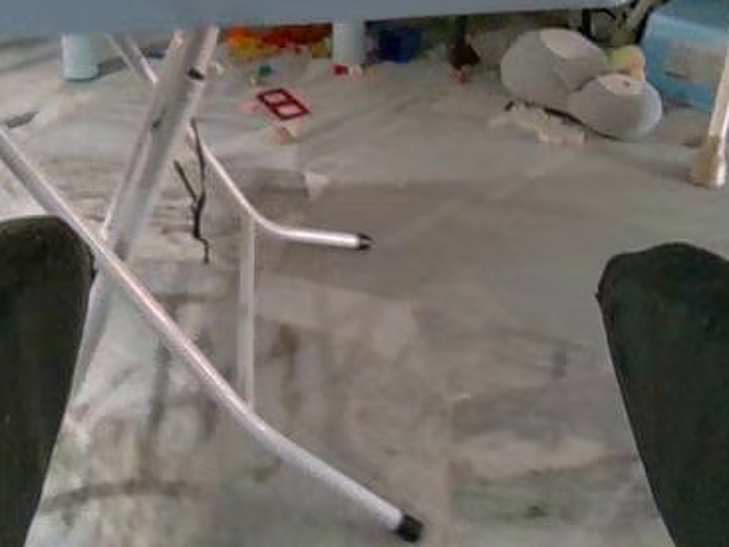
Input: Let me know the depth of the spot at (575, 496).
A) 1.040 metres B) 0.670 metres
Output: A) 1.040 metres
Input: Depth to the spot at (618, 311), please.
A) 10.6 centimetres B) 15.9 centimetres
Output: A) 10.6 centimetres
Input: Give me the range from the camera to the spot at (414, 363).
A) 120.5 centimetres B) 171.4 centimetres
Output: A) 120.5 centimetres
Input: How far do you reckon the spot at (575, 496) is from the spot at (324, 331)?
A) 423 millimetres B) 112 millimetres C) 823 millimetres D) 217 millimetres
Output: A) 423 millimetres
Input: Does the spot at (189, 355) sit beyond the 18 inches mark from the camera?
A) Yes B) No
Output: A) Yes
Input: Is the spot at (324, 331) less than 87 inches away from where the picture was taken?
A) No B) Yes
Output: B) Yes
